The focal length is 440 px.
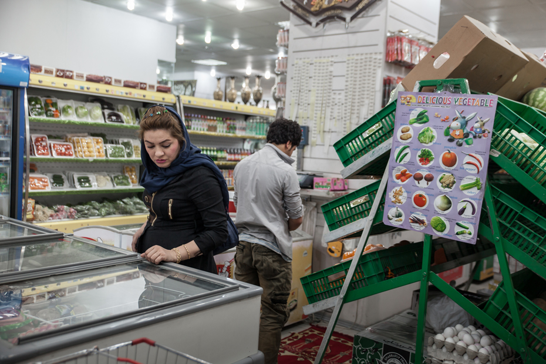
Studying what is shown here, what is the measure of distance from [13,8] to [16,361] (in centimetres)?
702

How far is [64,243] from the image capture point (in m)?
1.99

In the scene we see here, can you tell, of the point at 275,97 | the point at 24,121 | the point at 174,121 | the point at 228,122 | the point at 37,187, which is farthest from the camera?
the point at 228,122

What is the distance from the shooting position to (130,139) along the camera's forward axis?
5.89 metres

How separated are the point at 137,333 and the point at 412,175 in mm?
1695

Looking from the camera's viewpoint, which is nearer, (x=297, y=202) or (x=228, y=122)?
(x=297, y=202)

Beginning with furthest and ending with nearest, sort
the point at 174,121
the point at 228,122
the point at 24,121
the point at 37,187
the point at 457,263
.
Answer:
the point at 228,122, the point at 37,187, the point at 24,121, the point at 457,263, the point at 174,121

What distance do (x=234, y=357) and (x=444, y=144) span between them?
1.49 meters

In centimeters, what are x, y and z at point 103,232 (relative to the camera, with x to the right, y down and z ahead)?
(-139, 42, 363)

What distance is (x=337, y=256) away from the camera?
439cm

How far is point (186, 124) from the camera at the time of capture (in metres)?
6.27

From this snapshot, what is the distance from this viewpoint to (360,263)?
8.82ft

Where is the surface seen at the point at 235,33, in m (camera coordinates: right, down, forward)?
(-0.82, -3.27, 9.75)

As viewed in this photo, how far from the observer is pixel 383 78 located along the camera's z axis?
4.21 meters

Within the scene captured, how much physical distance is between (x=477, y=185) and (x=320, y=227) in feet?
8.33

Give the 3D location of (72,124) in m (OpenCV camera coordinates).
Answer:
(-2.45, -0.70, 5.42)

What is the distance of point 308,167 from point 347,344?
5.97ft

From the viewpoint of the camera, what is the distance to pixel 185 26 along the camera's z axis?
9273mm

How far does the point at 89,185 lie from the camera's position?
5.35m

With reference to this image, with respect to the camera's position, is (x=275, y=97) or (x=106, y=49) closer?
(x=275, y=97)

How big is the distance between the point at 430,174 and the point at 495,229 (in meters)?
0.40

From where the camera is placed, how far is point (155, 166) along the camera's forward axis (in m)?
2.14

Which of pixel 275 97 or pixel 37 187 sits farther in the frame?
pixel 275 97
